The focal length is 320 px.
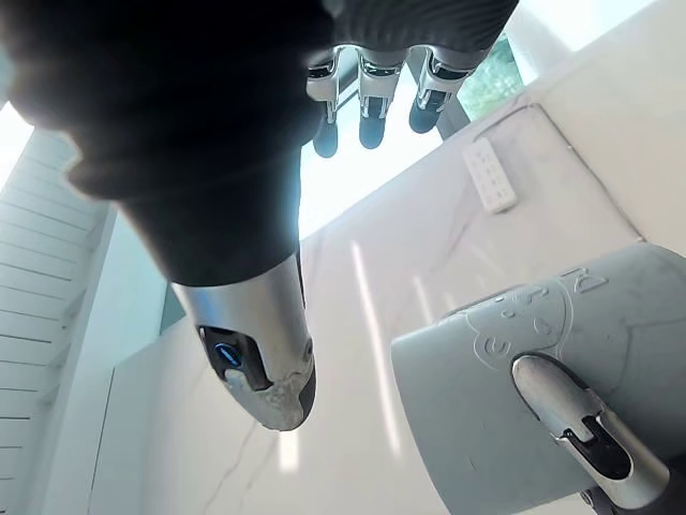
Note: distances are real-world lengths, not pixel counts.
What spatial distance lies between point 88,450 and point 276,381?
1.85 m

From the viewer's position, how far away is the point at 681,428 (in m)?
0.09

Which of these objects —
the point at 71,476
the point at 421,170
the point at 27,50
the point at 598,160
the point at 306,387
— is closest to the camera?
the point at 27,50

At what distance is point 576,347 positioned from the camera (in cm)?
10.5

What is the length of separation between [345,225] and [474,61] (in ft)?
2.96

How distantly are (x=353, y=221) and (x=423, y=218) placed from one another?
0.23m

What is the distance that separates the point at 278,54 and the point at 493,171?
0.85 meters

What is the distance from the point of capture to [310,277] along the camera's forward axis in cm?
102.5

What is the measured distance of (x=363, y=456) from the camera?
2.412 feet

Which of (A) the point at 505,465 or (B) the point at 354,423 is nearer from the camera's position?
(A) the point at 505,465

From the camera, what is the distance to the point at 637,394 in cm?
9.7

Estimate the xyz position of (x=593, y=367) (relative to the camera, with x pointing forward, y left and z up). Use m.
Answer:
(0.102, -0.081, -0.031)

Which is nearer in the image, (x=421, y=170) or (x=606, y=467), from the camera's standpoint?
(x=606, y=467)

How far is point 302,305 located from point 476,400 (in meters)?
0.07

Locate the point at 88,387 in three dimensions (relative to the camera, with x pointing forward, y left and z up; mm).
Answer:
(1498, 1140, -545)

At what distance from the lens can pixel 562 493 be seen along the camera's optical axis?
0.341 feet

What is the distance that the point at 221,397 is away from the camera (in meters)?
1.07

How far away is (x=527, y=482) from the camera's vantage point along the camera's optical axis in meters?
0.10

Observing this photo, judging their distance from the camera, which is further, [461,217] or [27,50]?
[461,217]

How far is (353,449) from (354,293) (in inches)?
14.99

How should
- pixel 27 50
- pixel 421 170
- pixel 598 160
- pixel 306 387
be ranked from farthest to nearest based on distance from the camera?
pixel 421 170 → pixel 598 160 → pixel 306 387 → pixel 27 50

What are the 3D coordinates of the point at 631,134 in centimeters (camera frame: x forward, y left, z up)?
(55.4, -51.2, 23.3)

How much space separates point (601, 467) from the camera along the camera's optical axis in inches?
3.56
